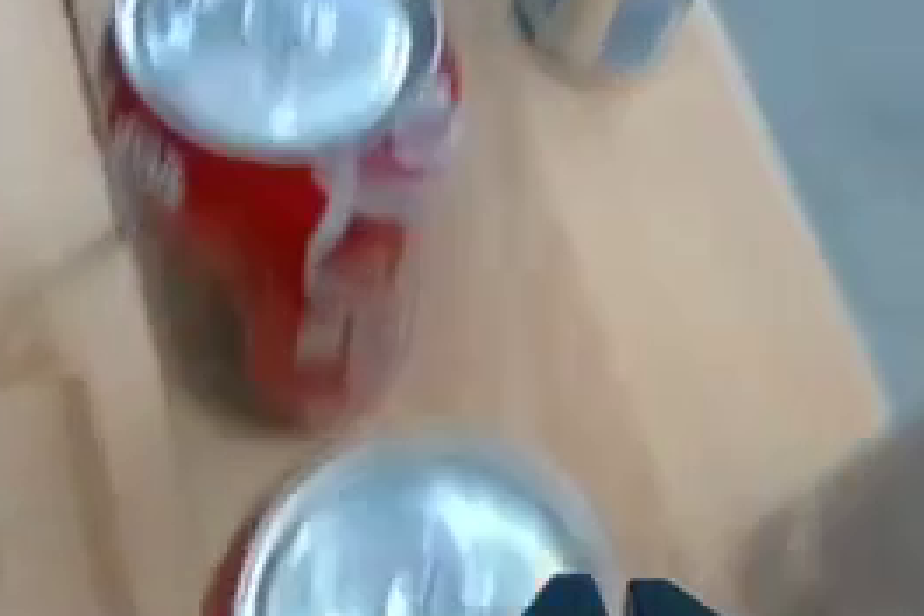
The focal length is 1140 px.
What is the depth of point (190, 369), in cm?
26.7
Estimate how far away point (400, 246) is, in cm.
21.4
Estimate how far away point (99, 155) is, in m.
0.48
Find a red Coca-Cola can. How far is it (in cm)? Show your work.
Location: (281, 96)
Endpoints: (107, 115), (431, 187)
Size in pixels = √((431 − 107)² + (187 − 115)²) = 332 px
True size ≈ 5.5 cm
Depth = focal length × true size ÷ size in pixels = 1140 × 5.5 ÷ 332 = 18.9 cm
